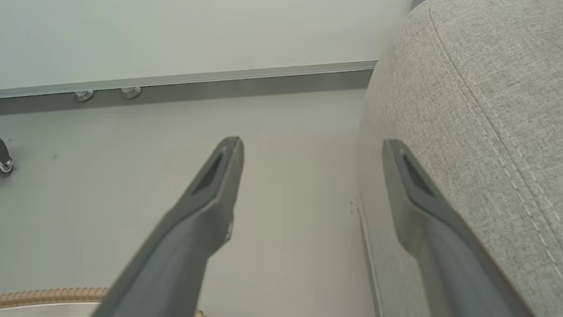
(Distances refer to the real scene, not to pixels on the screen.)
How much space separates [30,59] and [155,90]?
0.223 m

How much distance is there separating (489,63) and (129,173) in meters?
0.573

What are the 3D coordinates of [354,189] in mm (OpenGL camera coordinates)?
(113, -47, -538)

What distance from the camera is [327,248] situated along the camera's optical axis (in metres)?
0.487

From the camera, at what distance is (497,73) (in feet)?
0.601

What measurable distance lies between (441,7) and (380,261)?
0.205 meters

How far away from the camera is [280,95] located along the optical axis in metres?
0.688

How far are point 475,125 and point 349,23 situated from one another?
42.6cm

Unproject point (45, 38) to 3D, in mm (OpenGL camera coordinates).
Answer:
(-399, 202, -582)

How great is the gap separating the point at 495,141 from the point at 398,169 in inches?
4.17

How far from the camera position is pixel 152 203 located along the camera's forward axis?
22.37 inches

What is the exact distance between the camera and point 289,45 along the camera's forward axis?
58.6 cm

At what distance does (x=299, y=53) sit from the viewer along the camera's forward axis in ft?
1.962

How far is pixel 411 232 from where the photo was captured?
0.084 m

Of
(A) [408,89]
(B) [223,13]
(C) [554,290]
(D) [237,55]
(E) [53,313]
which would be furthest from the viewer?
(D) [237,55]

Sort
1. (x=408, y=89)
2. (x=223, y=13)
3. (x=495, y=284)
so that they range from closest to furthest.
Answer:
(x=495, y=284) → (x=408, y=89) → (x=223, y=13)

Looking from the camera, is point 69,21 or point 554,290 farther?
point 69,21

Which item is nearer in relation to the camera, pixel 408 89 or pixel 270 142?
pixel 408 89

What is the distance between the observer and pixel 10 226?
22.65 inches

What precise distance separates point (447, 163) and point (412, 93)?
63 mm

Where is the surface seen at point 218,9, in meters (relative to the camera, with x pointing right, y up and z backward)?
(-0.100, 0.236, -0.536)

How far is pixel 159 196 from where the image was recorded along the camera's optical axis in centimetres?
57.5

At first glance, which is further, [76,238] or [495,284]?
[76,238]
